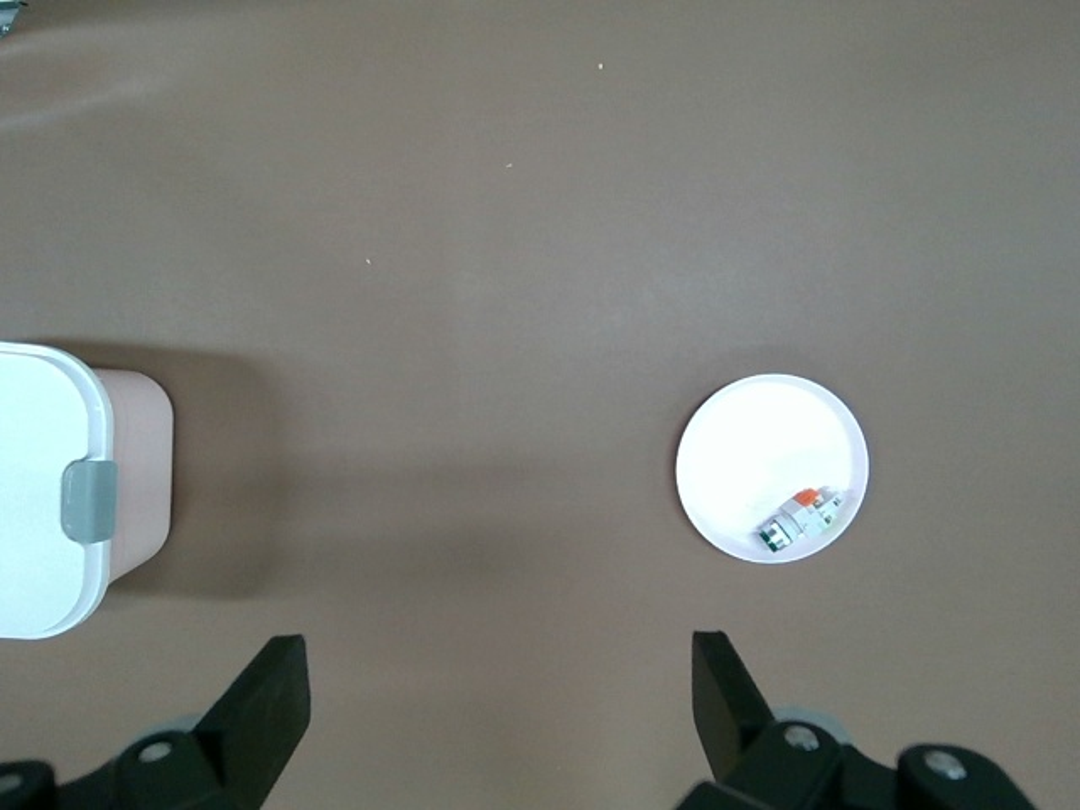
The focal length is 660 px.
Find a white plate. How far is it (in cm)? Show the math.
Location: (743, 448)
Edge pixels: (675, 469), (868, 469)
Size in pixels = 868 - 675 = 193 px
Physical size ≈ 18.7 cm
Depth = focal length × physical size / size in pixels = 660 × 18.7 / 193 = 63.9 cm
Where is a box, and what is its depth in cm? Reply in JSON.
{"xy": [44, 490], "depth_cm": 50.9}
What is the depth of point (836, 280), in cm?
63.2
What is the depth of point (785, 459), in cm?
64.0
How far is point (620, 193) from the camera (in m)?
0.633
